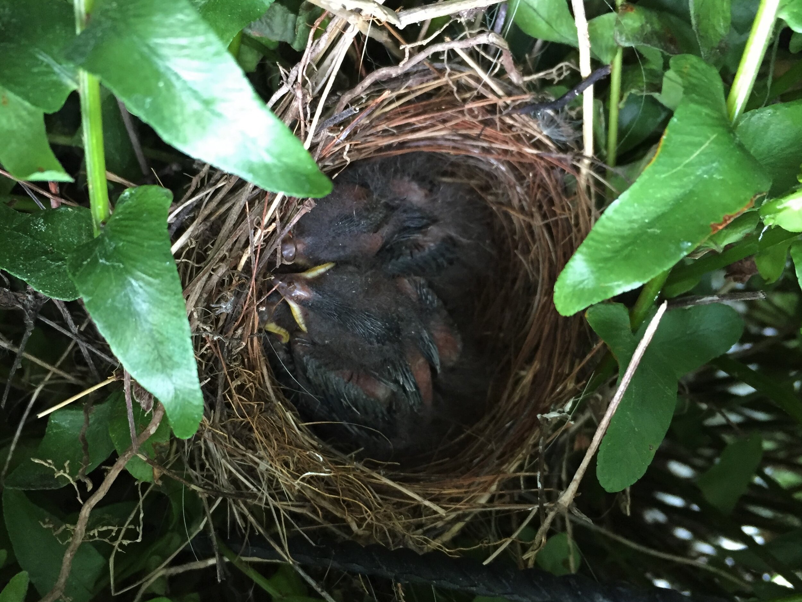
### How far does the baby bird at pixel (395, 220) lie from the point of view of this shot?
The depth of the baby bird at pixel (395, 220) is 24.9 centimeters.

